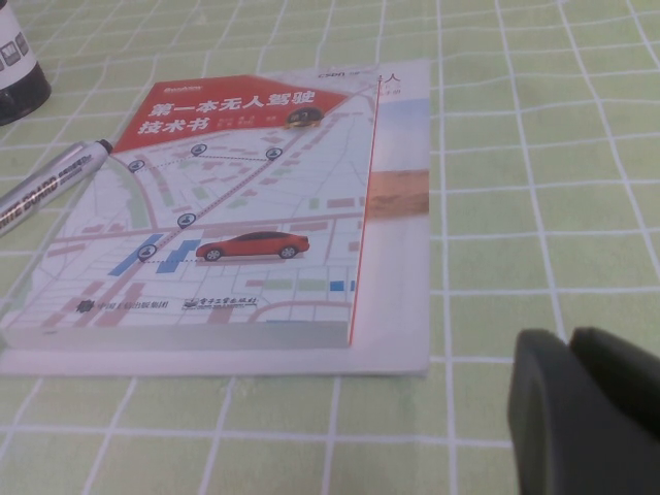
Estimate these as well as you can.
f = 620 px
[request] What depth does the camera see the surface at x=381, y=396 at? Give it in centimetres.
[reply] It's roughly 25.6 centimetres from the lens.
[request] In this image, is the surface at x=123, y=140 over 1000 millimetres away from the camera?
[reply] no
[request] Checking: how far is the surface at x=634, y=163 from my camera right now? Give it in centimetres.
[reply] The camera is 33.2 centimetres from the surface at x=634, y=163.
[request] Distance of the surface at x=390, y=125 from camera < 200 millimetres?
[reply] no
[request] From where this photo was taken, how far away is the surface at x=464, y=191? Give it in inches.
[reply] Close to 13.5 inches.
